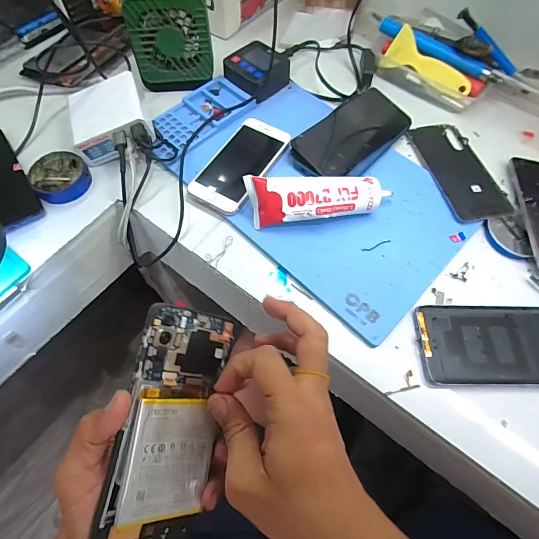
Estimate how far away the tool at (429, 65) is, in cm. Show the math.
Edge pixels: (391, 43), (468, 94)
True size parallel to the image plane: about 12.7 cm
Size in the image = sqrt((468 - 391)^2 + (94 - 43)^2) = 92 px
Focal length: about 360 px
Depth = focal length * true size / size in the image = 360 * 12.7 / 92 = 49.7 cm
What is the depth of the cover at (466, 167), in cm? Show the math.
Edge pixels: (431, 125), (488, 218)
True size parallel to the image plane: about 13.5 cm
Size in the image = sqrt((488 - 431)^2 + (218 - 125)^2) = 109 px
Depth = focal length * true size / size in the image = 360 * 13.5 / 109 = 44.6 cm
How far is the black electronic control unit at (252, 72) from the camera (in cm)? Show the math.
Edge pixels: (235, 51), (283, 88)
True size parallel to the image plane: about 8.1 cm
Size in the image = sqrt((283 - 235)^2 + (88 - 51)^2) = 61 px
Depth = focal length * true size / size in the image = 360 * 8.1 / 61 = 47.8 cm
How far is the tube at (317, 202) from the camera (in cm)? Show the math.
Edge pixels: (253, 213), (391, 192)
True size parallel to the image plane: about 15.1 cm
Size in the image = sqrt((391 - 253)^2 + (213 - 192)^2) = 140 px
Depth = focal length * true size / size in the image = 360 * 15.1 / 140 = 38.8 cm
